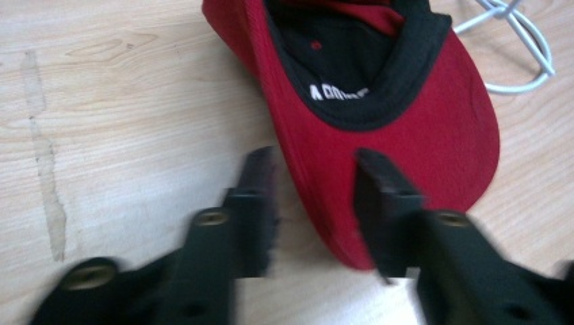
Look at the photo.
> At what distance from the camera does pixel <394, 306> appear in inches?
About 6.1 in from the camera.
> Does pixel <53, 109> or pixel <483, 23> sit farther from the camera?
Pixel <483, 23> is further away.
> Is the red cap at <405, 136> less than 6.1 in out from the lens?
No.
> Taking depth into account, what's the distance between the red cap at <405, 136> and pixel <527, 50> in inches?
Straight line: 7.4 in.
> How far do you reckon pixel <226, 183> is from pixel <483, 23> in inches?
Somewhere around 11.6 in.
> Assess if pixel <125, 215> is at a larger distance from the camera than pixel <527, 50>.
No.
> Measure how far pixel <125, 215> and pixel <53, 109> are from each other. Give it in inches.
Just about 3.4 in.
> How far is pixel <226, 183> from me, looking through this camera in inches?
I'd estimate 6.8 in.
